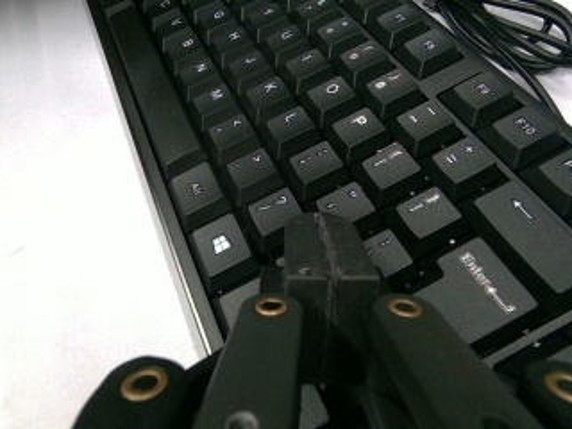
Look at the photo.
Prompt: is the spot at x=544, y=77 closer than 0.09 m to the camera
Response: No

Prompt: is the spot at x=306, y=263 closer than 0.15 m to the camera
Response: Yes

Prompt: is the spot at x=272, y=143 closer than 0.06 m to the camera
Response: No

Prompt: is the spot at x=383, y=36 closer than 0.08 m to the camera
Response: No

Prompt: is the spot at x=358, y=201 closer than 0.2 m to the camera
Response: Yes

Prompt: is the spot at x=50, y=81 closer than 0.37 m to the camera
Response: Yes

